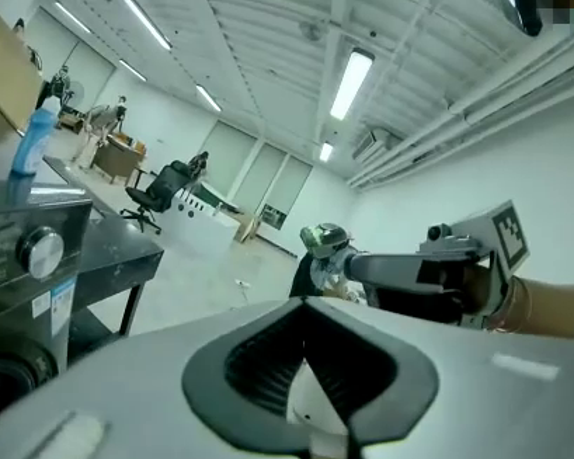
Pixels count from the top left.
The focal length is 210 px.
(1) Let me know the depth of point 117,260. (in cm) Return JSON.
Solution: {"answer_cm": 61.3}
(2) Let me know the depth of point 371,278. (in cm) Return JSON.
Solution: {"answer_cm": 15.8}
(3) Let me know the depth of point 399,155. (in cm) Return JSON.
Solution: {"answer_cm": 266.8}
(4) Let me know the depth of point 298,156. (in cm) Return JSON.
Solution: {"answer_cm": 471.2}
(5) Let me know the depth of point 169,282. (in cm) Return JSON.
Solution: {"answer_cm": 211.3}
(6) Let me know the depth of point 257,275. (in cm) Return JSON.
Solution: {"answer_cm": 346.6}
